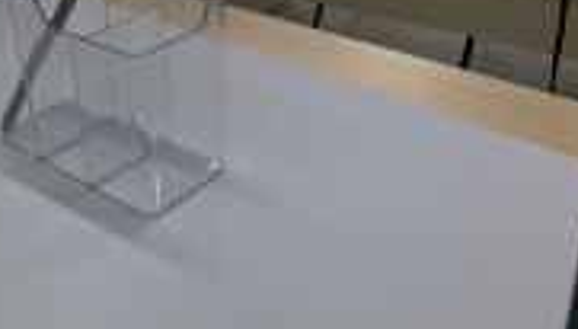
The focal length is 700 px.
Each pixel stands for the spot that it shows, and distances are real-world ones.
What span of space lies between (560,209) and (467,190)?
4.0 centimetres

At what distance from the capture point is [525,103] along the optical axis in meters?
0.47

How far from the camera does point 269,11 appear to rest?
5.754 ft

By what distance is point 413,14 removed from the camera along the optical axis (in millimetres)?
1584

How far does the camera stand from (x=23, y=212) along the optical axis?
32.5cm

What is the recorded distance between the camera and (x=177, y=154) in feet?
1.06

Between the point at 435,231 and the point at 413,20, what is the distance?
1.32 metres

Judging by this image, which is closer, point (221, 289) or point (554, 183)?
point (221, 289)

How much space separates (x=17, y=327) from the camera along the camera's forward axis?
0.26 m

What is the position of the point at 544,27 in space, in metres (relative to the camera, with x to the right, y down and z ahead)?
(0.487, -0.266, 1.459)

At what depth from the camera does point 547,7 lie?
1437 mm

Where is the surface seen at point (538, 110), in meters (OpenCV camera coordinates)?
(0.153, -0.034, 0.470)

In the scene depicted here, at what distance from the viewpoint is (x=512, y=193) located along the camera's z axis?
35.3cm

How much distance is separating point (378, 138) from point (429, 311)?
12.8cm

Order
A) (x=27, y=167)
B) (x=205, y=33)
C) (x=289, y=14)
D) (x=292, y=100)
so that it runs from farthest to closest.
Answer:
(x=289, y=14), (x=292, y=100), (x=27, y=167), (x=205, y=33)

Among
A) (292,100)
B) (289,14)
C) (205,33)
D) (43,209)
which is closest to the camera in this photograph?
(205,33)

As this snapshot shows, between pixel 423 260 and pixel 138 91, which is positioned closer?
pixel 138 91

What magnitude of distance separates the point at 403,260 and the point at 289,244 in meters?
0.05

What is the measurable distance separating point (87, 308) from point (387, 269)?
0.13m

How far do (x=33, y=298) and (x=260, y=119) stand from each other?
0.573 feet

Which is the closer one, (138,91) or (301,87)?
(138,91)

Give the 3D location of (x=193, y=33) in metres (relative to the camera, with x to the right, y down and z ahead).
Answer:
(-0.042, -0.057, 0.300)

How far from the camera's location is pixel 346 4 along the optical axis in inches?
65.24
